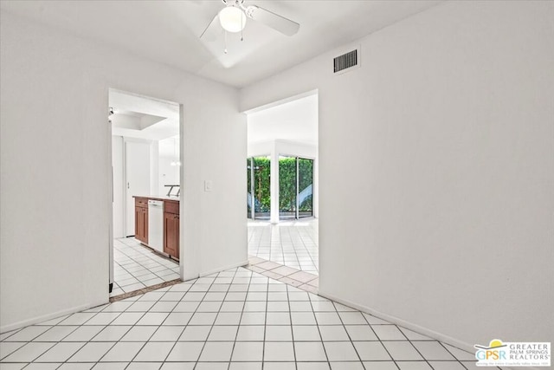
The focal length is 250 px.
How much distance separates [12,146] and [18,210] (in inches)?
19.6

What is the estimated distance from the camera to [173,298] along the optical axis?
2.52 m

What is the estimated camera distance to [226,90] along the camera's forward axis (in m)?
3.35

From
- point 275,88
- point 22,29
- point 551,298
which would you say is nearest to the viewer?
point 551,298

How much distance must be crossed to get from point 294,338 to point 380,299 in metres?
0.83

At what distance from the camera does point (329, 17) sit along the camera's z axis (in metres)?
2.01

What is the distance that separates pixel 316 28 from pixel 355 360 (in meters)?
2.51

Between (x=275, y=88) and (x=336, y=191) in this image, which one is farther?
(x=275, y=88)

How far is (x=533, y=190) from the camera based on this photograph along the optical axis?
1.49 metres

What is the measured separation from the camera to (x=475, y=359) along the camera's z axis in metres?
1.63

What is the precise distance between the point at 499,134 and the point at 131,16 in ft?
9.10

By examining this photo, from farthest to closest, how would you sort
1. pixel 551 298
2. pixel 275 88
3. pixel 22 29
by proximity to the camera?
pixel 275 88 → pixel 22 29 → pixel 551 298

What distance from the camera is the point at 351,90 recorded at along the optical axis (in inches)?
92.0

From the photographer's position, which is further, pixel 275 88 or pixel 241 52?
pixel 275 88

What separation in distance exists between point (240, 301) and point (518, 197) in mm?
2301

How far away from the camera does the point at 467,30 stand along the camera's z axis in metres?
1.72

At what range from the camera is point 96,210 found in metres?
2.34

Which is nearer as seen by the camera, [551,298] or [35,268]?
[551,298]

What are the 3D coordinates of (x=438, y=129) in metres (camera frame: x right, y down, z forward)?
(1.18, -0.41, 1.85)

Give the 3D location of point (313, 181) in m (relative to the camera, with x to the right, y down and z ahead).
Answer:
(1.30, -0.12, 8.94)

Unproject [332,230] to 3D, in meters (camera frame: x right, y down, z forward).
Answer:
(0.55, 0.45, 2.50)

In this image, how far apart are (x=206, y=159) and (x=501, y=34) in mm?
2847

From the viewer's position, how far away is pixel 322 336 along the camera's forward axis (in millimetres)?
1887
